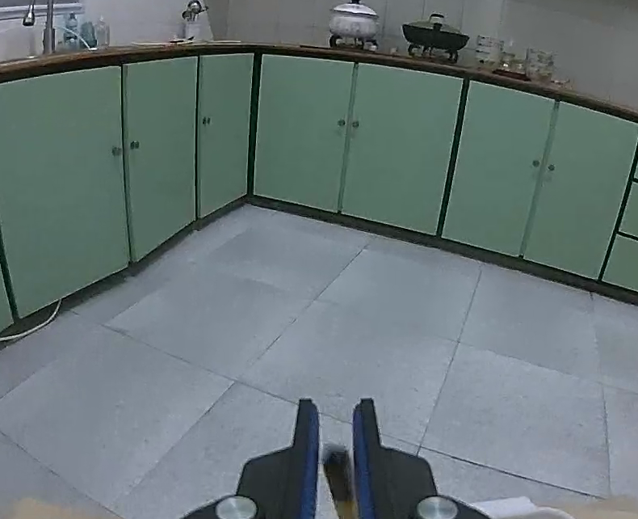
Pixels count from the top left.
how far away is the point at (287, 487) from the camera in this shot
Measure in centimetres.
8.7 centimetres.
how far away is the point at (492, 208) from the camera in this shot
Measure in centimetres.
196.9 centimetres.
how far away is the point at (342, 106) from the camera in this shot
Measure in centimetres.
207.0 centimetres.
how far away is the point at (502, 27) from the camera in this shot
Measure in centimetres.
212.4 centimetres.
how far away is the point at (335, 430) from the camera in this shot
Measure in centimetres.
112.3 centimetres.
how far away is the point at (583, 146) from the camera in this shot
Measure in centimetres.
170.9 centimetres.
